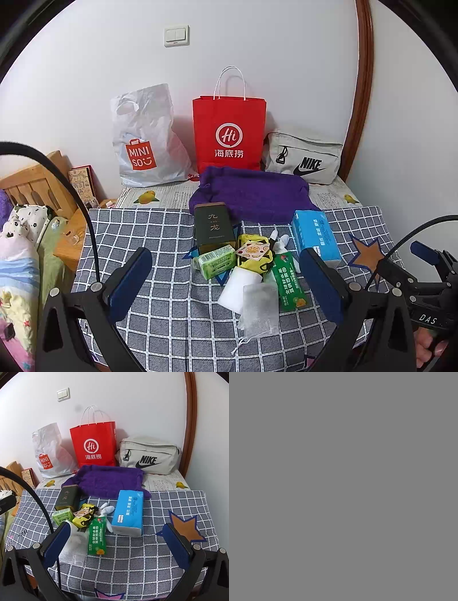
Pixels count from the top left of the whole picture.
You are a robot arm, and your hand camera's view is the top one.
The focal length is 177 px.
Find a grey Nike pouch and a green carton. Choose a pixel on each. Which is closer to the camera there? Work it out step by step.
Grey Nike pouch: pixel (306, 160), depth ≈ 58.1 cm
Green carton: pixel (215, 262), depth ≈ 31.9 cm
Compare the depths: 31.9 < 58.1
Closer: green carton
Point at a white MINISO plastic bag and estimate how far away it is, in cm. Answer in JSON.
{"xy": [143, 143], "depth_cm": 44.2}
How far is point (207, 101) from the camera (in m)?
0.47
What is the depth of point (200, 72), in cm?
50.7
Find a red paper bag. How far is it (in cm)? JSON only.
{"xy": [229, 135], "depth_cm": 53.7}
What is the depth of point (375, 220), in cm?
45.4
